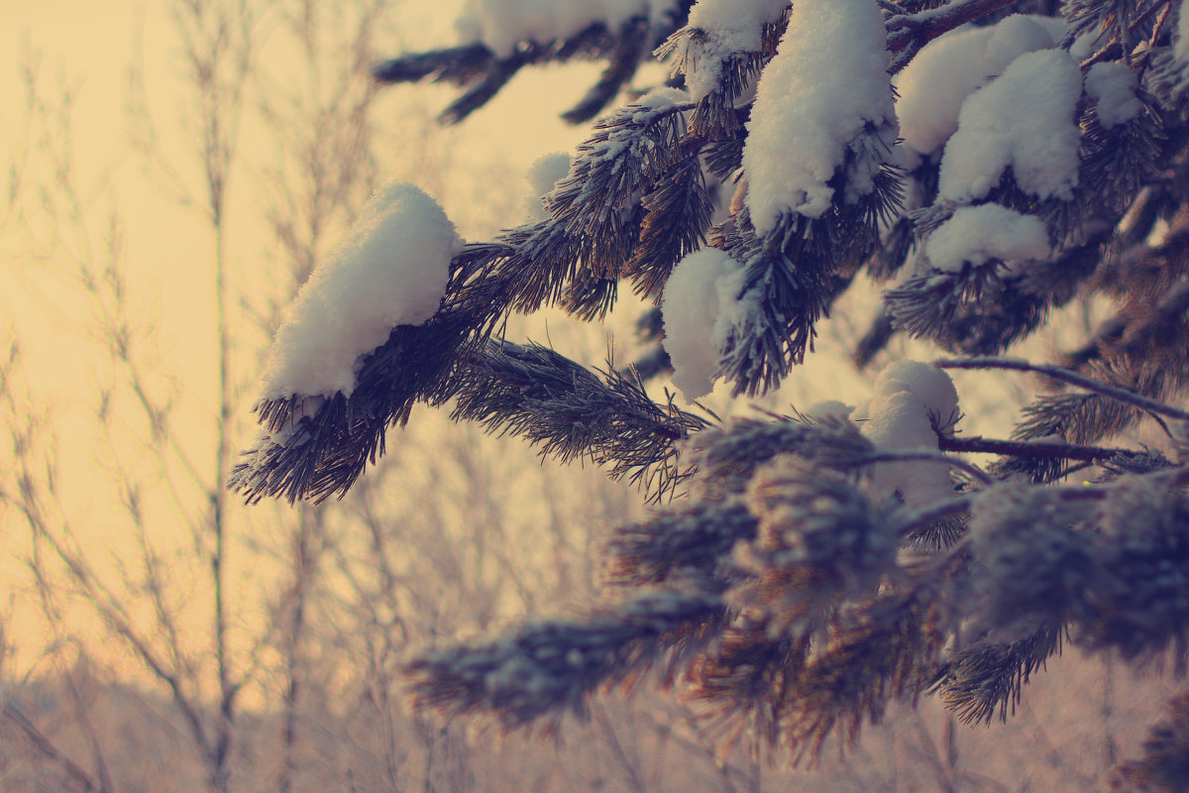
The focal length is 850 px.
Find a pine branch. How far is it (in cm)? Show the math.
Pixel: (561, 659)
Opposite edges: (416, 699), (720, 614)
Span in pixels = √((720 − 416)² + (699 − 614)²) = 316 px
True span ≈ 15.3 cm
Distance from the camera = focal length × true span / span in pixels = 850 × 15.3 / 316 = 41.2 cm
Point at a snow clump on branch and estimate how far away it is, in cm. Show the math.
Pixel: (364, 293)
Opposite edges: (273, 398), (438, 206)
Span in pixels = √((438 − 273)² + (398 − 206)²) = 253 px
True span ≈ 18.9 cm
Distance from the camera = focal length × true span / span in pixels = 850 × 18.9 / 253 = 63.5 cm
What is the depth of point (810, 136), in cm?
59.5
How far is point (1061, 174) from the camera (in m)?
0.597
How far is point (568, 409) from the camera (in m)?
0.728
